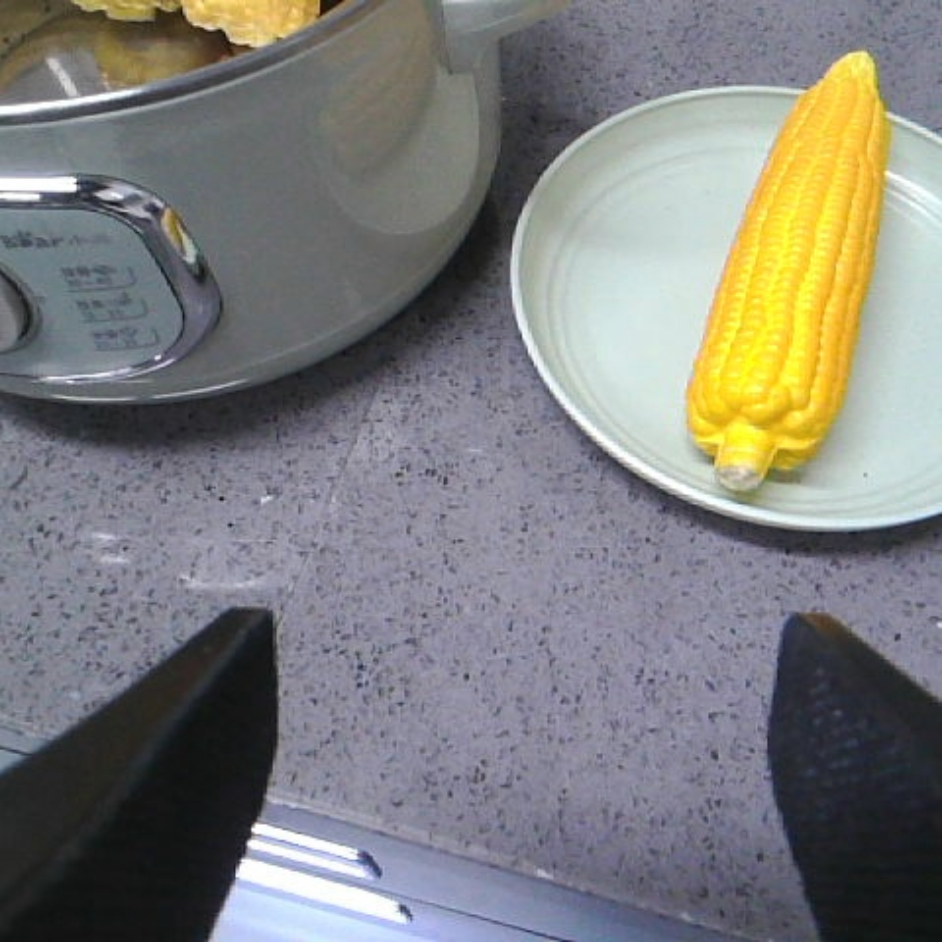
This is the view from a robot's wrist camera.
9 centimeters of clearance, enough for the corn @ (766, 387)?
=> Yes
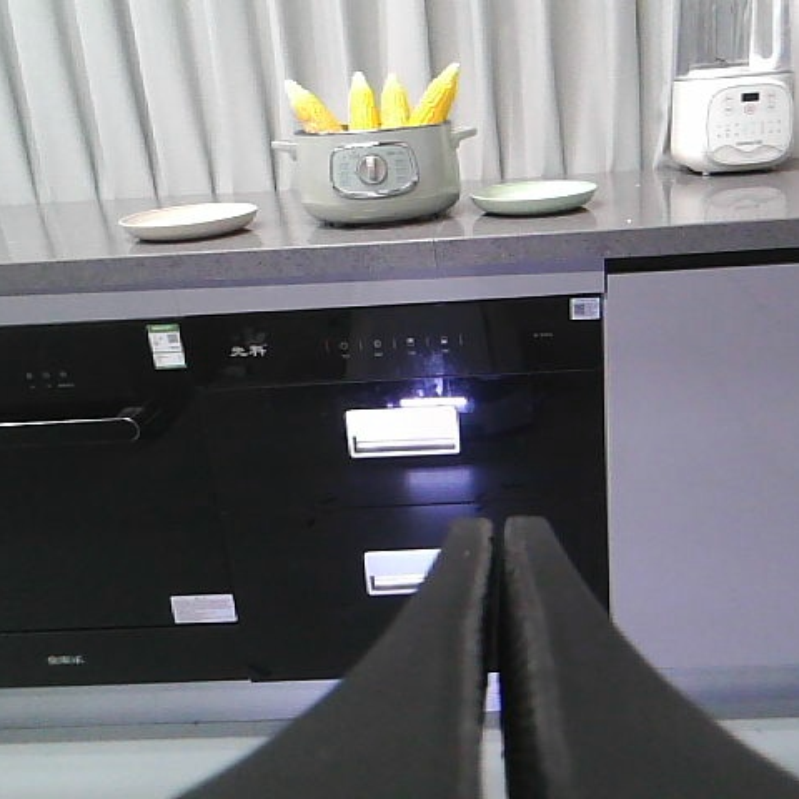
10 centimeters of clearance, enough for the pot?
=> No
